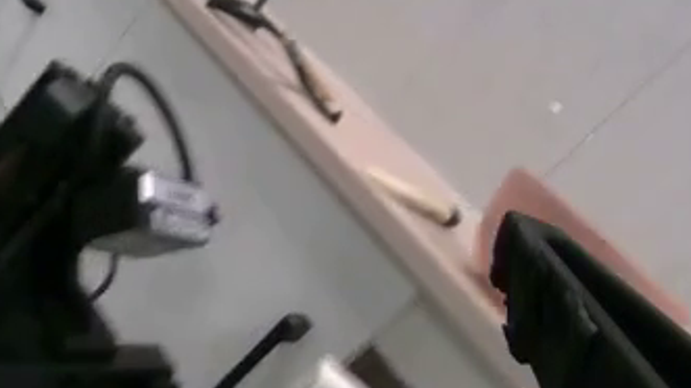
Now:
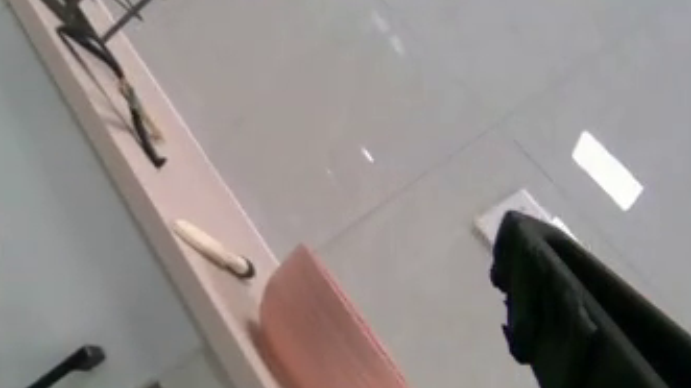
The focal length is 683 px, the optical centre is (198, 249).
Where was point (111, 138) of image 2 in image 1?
[284, 99]
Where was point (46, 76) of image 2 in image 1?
[205, 51]
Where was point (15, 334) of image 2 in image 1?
[214, 316]
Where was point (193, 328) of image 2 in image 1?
[405, 280]
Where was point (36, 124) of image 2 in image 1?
[202, 101]
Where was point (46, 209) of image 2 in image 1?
[226, 184]
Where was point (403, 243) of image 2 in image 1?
[627, 169]
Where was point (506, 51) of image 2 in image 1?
out of view
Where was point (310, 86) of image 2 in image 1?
[483, 18]
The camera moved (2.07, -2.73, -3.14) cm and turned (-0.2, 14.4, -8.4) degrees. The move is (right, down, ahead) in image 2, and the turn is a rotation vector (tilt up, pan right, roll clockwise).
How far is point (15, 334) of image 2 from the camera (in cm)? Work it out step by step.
Same point in image 1: (214, 316)
Lens distortion: small
Without the rotation = (214, 316) rotated by (0.2, -14.4, 8.4) degrees = (30, 304)
Parallax in y = 304 - 334 = -30 px
Pixels from centre = 304 - 249 = 55 px
Depth = (focal length · move down - pixels from centre · move ahead) / parallax = (683 · (-2.73) - 55 · (-3.14)) / (-30) = (-1864.59 - (-172.7)) / (-30) = -1691.89 / (-30) = 56.4 cm
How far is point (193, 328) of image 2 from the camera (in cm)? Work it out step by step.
Same point in image 1: (405, 280)
Lens distortion: small
Without the rotation = (405, 280) rotated by (0.2, -14.4, 8.4) degrees = (222, 293)
Parallax in y = 293 - 328 = -35 px
Pixels from centre = 293 - 249 = 44 px
Depth = (focal length · move down - pixels from centre · move ahead) / parallax = (683 · (-2.73) - 44 · (-3.14)) / (-35) = (-1864.59 - (-138.16)) / (-35) = -1726.43 / (-35) = 49.3 cm
